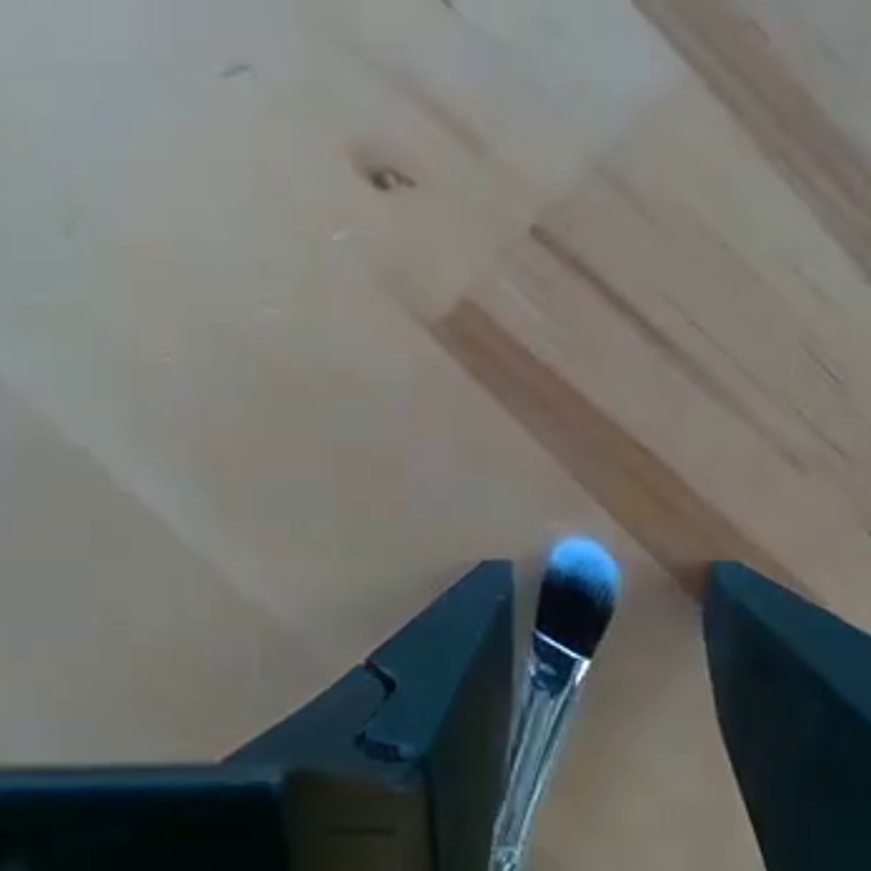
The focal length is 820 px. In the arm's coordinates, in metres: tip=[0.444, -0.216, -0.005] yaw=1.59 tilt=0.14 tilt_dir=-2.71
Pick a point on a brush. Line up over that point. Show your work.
Brush: at (576, 596)
Spot straight below the gripper: (625, 590)
Gap right in the picture ≈ -0.007 m
Gap up in the picture ≈ 0.001 m
Picture right, in the arm's axes = (cos(yaw), sin(yaw)) = (cos(1.59), sin(1.59)) = (-0.019, 1.000)
Picture up, in the arm's axes = (-sin(yaw), cos(yaw)) = (-1.000, -0.019)
Move = gap right × picture right + gap up × picture up = -0.007 × (-0.019, 1.000) + 0.001 × (-1.000, -0.019) = (-0.001, -0.007) m
Goal = tip + move = (0.444, -0.216) + (-0.001, -0.007) = (0.443, -0.223) m
Distance to move = √((-0.001)² + (-0.007)²) = 0.007 m
Lined up before moving (within 0.02 m)? 0.007 < 0.02, so yes
